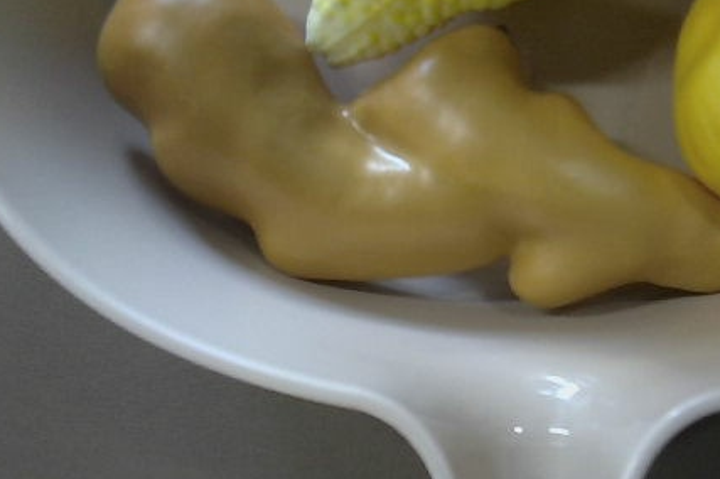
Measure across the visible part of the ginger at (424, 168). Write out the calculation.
Real size ≈ 4.6 cm
Edge pixels: (397, 275), (460, 28)
Size in the image = √((460 − 397)² + (275 − 28)²) = 255 px
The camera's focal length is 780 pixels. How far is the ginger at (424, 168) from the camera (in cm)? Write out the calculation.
Depth = focal length × real size / size in the image = 780 × 4.6 / 255 = 14.1 cm
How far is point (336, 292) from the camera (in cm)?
15.5
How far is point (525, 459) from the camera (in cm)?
12.4
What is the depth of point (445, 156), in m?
0.139
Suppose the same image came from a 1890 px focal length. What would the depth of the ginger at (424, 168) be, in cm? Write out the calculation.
Depth = focal length × real size / size in the image = 1890 × 4.6 / 255 = 34.1 cm
